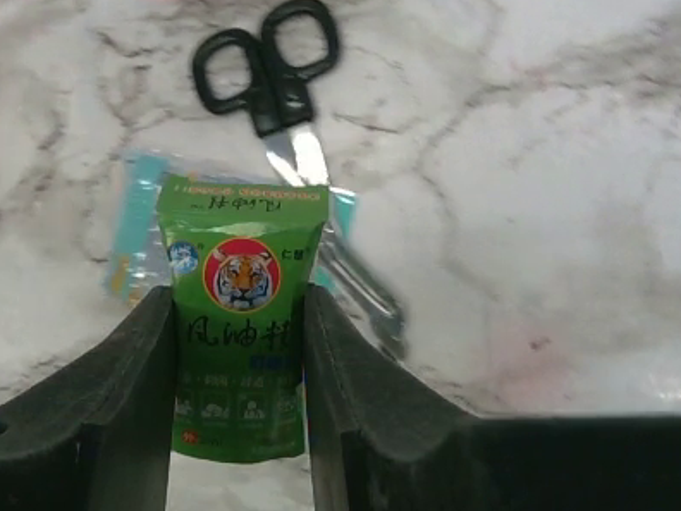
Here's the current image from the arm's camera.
Where along the depth axis is the spot at 57,437, counting from the camera, in inches? Round it. Answer in a sentence. The distance from the camera to the spot at 57,437 is 3 inches.
Where along the depth axis is the spot at 0,138, counting from the camera, in inches? Round it. Answer in a sentence. The distance from the camera to the spot at 0,138 is 12 inches.
Where along the depth axis is the spot at 294,494, counting from the camera, in inches? Round it. Answer in a sentence. The distance from the camera to the spot at 294,494 is 11 inches.
Where along the depth axis is the spot at 609,398, counting from the camera, in inches? Round it. Answer in a sentence. The distance from the camera to the spot at 609,398 is 10 inches.
Where along the depth axis is the spot at 291,338, counting from the camera, in inches? Round it. Answer in a sentence. The distance from the camera to the spot at 291,338 is 5 inches.
Where along the depth axis is the spot at 432,74, counting from the camera, in inches? Round it. Answer in a sentence. The distance from the camera to the spot at 432,74 is 10 inches.
Tell me the distance between the spot at 57,437 and the spot at 432,74. In inches, please. Round it. Answer in a sentence. The 3D distance between the spot at 57,437 and the spot at 432,74 comes to 8 inches.
